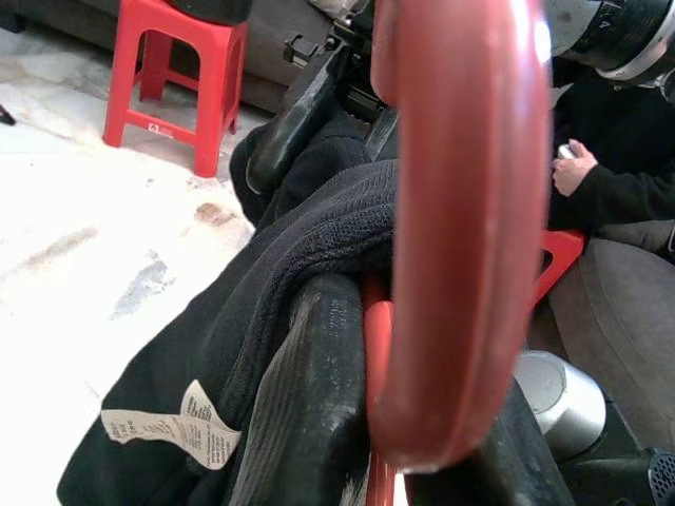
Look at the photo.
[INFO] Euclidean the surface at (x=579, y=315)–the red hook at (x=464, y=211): 1106 millimeters
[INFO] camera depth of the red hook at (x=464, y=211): 48 millimeters
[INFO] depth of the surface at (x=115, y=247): 1046 millimeters
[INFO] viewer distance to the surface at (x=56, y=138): 1214 millimeters
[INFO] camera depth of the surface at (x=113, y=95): 1138 millimeters
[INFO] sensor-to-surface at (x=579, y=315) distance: 999 millimeters
